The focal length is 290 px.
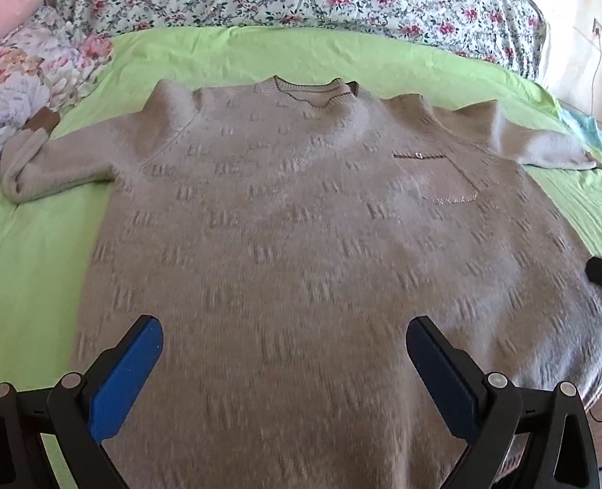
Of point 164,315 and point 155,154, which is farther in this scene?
point 155,154

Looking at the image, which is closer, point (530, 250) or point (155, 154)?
point (530, 250)

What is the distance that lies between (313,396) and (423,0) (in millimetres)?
784

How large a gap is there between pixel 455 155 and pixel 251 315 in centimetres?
32.0

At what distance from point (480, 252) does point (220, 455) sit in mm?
245

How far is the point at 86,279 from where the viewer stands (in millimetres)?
173

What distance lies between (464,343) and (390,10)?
658 millimetres

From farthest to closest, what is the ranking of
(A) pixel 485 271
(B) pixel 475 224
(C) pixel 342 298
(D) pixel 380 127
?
(D) pixel 380 127 > (B) pixel 475 224 > (A) pixel 485 271 > (C) pixel 342 298

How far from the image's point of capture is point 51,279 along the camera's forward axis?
0.562ft

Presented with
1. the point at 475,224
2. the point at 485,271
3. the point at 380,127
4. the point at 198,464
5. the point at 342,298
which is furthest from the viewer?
the point at 380,127

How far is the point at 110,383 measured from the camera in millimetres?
62

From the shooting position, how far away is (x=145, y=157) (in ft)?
0.88

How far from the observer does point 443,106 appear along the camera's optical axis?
0.44 m

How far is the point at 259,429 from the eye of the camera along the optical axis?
128 millimetres

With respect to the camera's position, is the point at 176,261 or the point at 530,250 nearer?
the point at 176,261

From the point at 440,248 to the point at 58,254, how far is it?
32.3 centimetres

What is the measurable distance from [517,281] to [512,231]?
2.49 inches

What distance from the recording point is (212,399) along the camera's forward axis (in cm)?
13.5

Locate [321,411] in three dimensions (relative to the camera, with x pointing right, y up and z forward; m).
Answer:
(0.012, -0.087, 0.136)

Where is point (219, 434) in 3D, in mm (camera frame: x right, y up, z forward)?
(-40, -98, 124)

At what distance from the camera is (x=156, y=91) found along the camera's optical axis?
12.14 inches

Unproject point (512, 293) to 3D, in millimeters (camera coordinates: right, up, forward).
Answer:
(175, -42, 194)

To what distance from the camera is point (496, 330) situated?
17.2 cm
